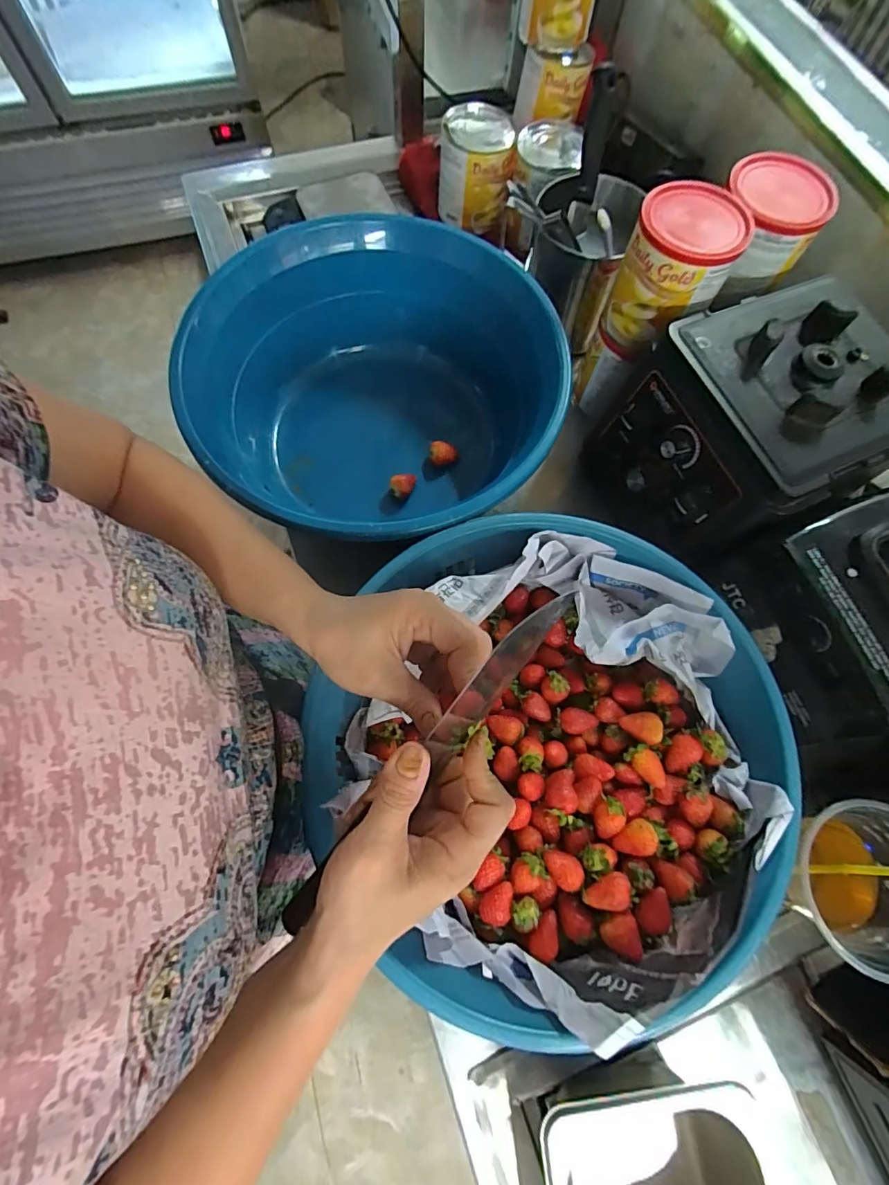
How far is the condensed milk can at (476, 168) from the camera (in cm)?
67.2
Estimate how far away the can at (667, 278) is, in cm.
47.8
